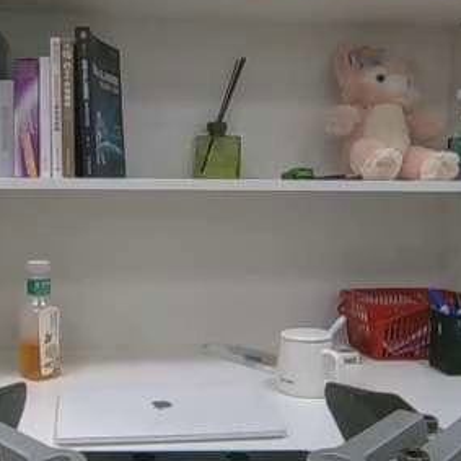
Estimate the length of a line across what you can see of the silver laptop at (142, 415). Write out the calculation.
Physical span: about 31.1 cm
Edges: (57, 415), (279, 415)
Span in pixels = 279 - 57 = 222 px
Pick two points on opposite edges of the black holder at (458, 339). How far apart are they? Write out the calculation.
Physical span: about 10.9 cm
Edges: (457, 375), (459, 315)
Span in pixels = sqrt((459 - 457)^2 + (375 - 315)^2) = 60 px
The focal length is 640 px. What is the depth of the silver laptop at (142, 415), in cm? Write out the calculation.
Distance from the camera = focal length * physical span / span in pixels = 640 * 31.1 / 222 = 89.7 cm
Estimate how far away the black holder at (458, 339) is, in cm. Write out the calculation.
Distance from the camera = focal length * physical span / span in pixels = 640 * 10.9 / 60 = 116.3 cm
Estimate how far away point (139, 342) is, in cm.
134.6
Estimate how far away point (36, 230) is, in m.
1.300
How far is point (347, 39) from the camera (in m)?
1.330
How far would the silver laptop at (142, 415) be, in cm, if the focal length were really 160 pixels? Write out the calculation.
Distance from the camera = focal length * physical span / span in pixels = 160 * 31.1 / 222 = 22.4 cm
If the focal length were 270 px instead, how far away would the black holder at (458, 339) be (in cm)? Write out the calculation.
Distance from the camera = focal length * physical span / span in pixels = 270 * 10.9 / 60 = 49.0 cm
